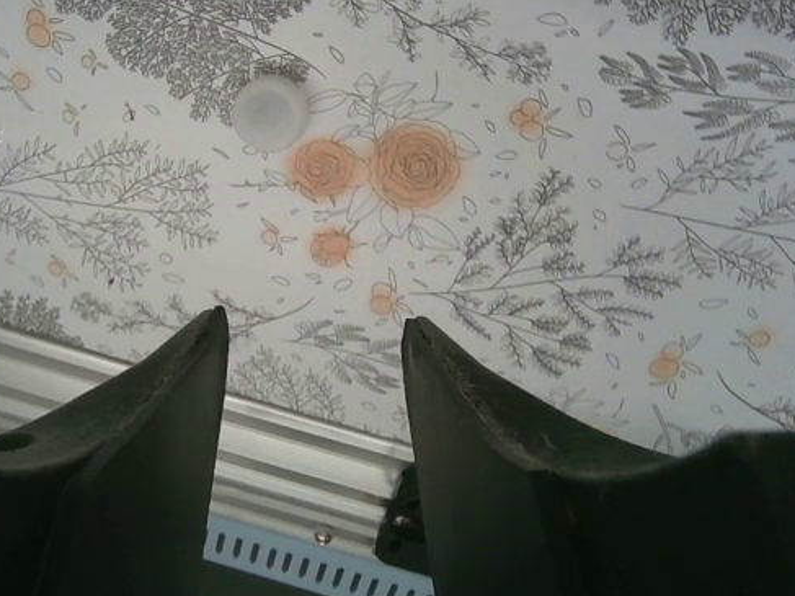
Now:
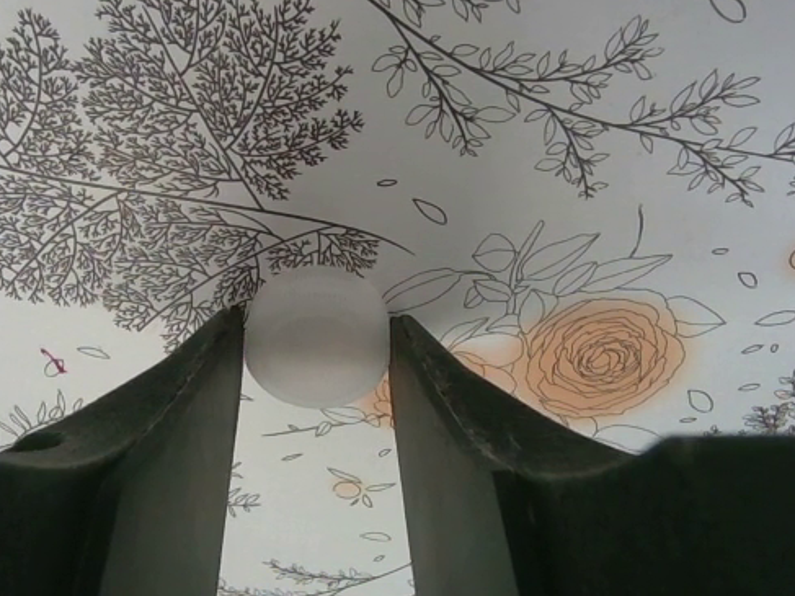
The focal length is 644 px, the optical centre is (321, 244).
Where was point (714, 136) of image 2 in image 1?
[470, 38]
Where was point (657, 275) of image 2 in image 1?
[445, 114]
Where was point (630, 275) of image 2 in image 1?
[431, 112]
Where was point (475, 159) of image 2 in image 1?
[360, 30]
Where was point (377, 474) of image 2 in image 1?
[288, 227]
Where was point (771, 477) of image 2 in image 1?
on the gripper
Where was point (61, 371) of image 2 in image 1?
[131, 119]
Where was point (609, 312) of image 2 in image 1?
[421, 134]
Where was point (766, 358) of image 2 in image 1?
[502, 181]
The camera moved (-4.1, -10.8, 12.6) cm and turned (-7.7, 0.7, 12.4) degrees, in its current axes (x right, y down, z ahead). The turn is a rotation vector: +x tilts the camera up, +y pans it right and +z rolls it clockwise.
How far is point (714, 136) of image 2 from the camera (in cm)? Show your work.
Match in image 1: (470, 38)
Lens distortion: small
Without the rotation = (470, 38) rotated by (7.7, -0.7, -12.4) degrees = (410, -90)
Disparity in x = 410 − 714 = -304 px
Pixels from centre = 410 − 321 = 89 px
Depth = (focal length × move right − pixels from centre × move ahead) ÷ disparity = (644 × (-4.1) − 89 × 12.6) ÷ (-304) = (-2640.4 − 1121.4) ÷ (-304) = -3761.8 ÷ (-304) = 12.4 cm
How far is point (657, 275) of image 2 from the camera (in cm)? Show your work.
Match in image 1: (445, 114)
Lens distortion: small
Without the rotation = (445, 114) rotated by (7.7, -0.7, -12.4) degrees = (400, -2)
Disparity in y = -2 − 275 = -277 px
Pixels from centre = -2 − 244 = -246 px
Depth = (focal length × move down − pixels from centre × move ahead) ÷ disparity = (644 × (-10.8) − (-246) × 12.6) ÷ (-277) = (-6955.2 − (-3099.6)) ÷ (-277) = -3855.6 ÷ (-277) = 13.9 cm
